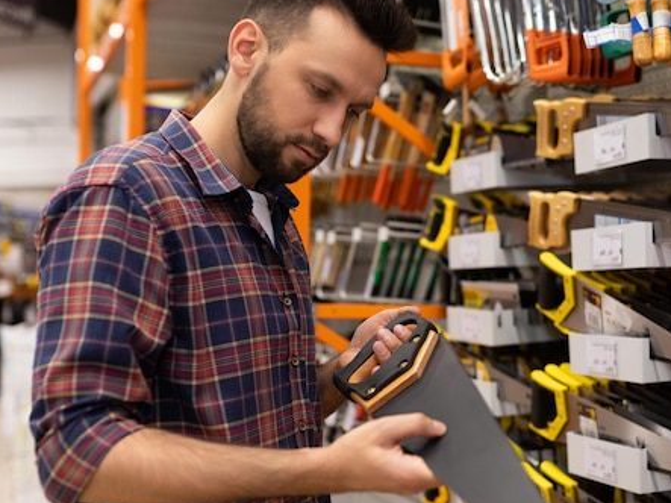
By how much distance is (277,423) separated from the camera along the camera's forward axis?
133 cm

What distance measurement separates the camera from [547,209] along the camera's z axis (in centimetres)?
226

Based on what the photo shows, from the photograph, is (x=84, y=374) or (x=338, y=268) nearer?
(x=84, y=374)

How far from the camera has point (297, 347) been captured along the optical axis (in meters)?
1.39

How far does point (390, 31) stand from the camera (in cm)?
135

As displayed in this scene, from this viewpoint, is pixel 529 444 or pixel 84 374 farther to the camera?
pixel 529 444

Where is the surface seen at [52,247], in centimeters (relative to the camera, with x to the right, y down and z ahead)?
(-40, -1, 115)

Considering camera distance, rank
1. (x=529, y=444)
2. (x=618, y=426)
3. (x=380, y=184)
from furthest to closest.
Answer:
(x=380, y=184), (x=529, y=444), (x=618, y=426)

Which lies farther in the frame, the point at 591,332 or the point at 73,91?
the point at 73,91

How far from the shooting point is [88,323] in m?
1.07

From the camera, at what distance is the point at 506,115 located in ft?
9.07

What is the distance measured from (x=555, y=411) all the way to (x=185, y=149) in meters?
1.47

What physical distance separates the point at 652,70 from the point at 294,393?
1.88m

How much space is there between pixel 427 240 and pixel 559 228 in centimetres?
68

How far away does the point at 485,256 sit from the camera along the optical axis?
2507 mm

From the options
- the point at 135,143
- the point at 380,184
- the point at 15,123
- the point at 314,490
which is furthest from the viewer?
the point at 15,123

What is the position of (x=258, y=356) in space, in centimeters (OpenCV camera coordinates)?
(-12, 17, 130)

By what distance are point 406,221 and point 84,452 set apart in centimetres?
218

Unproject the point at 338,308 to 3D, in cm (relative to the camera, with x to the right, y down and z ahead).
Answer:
(1, 20, 289)

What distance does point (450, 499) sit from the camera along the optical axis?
8.87 ft

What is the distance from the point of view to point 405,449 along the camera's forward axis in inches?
42.0

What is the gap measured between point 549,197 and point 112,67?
199 inches

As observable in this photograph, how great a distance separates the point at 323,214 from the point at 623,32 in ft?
9.42
